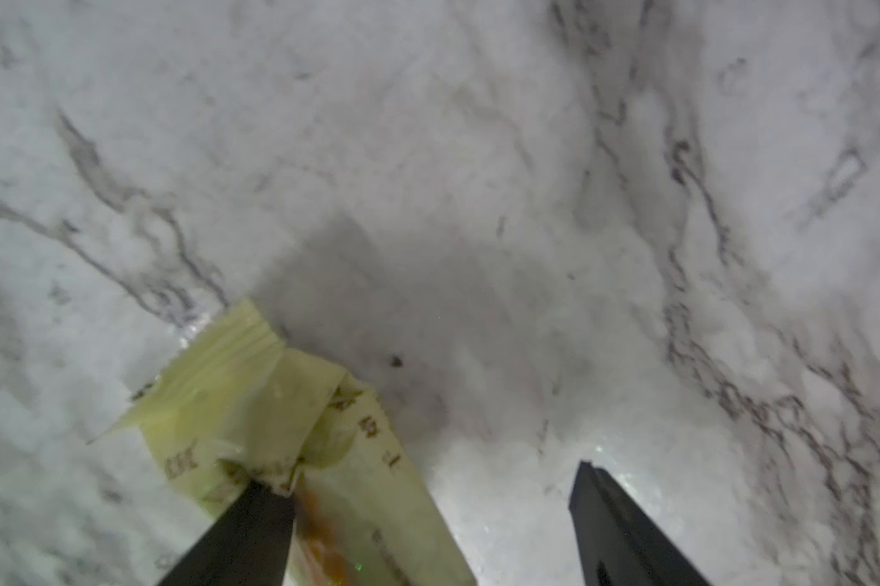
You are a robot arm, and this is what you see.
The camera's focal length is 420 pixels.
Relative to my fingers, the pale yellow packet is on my left.
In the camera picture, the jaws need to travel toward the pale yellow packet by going up.
